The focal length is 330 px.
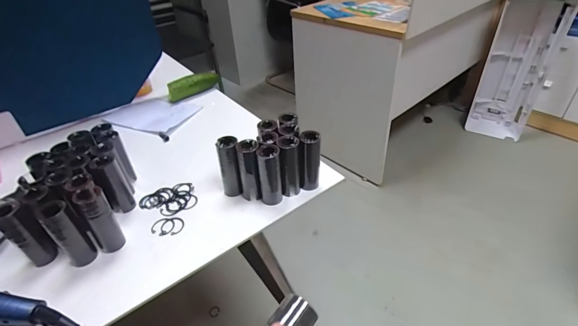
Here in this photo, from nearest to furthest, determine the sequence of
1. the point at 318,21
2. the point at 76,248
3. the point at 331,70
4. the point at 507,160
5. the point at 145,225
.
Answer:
the point at 76,248 < the point at 145,225 < the point at 318,21 < the point at 331,70 < the point at 507,160

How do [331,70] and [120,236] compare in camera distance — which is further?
[331,70]

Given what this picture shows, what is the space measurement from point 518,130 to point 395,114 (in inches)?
35.41

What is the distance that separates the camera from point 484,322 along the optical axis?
1044 millimetres

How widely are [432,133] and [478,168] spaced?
0.317 metres

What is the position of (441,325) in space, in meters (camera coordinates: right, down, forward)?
(0.487, 0.516, 1.045)

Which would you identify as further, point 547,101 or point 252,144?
point 547,101

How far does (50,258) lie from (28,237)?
0.193 ft

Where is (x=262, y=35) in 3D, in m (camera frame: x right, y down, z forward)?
(-0.201, -0.954, 2.454)

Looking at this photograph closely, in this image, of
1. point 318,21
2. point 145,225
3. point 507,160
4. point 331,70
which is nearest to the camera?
point 145,225

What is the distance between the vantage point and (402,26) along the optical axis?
119.1cm

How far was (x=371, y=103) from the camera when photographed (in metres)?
1.512

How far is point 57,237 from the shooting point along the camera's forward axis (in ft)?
1.408

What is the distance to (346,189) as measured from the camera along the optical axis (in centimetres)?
161.2

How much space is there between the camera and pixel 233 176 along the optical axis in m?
0.554

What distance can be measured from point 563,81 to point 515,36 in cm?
33.4

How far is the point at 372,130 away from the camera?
155.6 cm

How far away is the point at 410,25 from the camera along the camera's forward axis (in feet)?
3.787

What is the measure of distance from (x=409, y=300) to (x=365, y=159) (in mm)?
675

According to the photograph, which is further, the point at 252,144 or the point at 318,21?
the point at 318,21

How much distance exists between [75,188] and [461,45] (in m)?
1.725

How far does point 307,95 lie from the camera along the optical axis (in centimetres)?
168.1

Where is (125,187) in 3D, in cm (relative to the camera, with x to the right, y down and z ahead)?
(-26.3, 3.9, 52.8)
